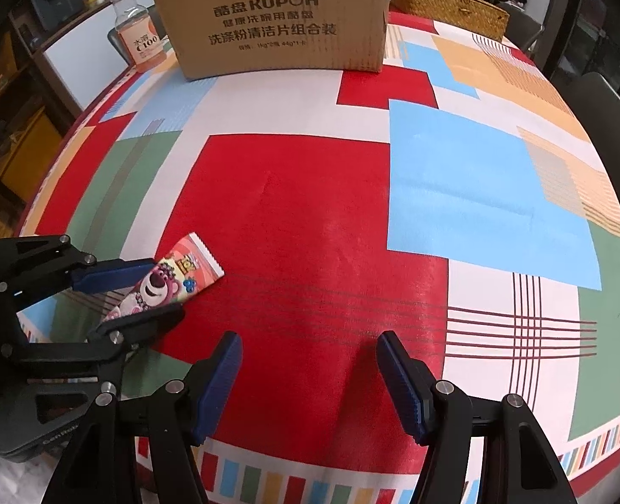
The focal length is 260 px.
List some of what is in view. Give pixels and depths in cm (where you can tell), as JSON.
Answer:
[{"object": "table", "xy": [492, 184], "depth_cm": 16.3}, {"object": "orange-labelled bottle", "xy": [137, 27]}, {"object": "wicker basket", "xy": [445, 2]}, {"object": "brown cardboard box", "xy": [280, 23]}]

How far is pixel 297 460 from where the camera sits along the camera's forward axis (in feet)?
0.340

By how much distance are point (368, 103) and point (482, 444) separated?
0.884 feet

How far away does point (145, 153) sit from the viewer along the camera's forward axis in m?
0.205

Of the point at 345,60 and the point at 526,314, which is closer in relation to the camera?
the point at 526,314

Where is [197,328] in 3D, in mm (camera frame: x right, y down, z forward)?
(-65, 43, 137)

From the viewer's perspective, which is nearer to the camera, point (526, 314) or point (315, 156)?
point (526, 314)

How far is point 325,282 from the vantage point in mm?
142

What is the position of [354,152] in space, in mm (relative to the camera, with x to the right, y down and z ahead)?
(33, -72, 179)

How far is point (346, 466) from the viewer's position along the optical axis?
0.100 m

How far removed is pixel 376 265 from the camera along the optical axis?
0.144m

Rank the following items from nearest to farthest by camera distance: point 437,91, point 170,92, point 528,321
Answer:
point 528,321, point 437,91, point 170,92

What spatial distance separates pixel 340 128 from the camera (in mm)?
191

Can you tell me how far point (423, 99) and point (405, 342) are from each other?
219 mm

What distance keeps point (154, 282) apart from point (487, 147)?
276 millimetres

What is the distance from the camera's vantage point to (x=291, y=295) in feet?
0.462

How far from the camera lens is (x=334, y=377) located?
12.1 centimetres

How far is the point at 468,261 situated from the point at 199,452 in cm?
19.7
